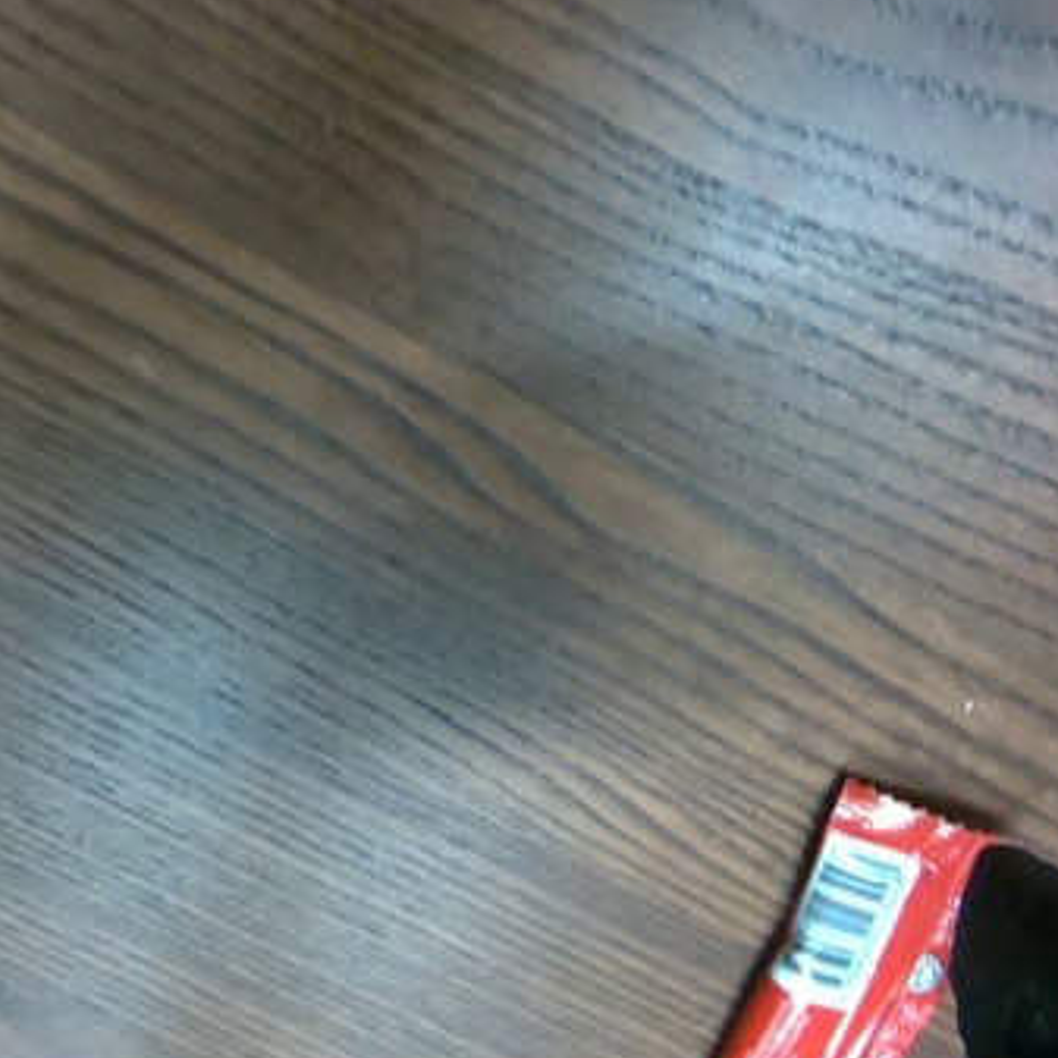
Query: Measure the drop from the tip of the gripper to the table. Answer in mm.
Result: 82 mm
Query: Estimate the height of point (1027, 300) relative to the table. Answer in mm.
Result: 0 mm
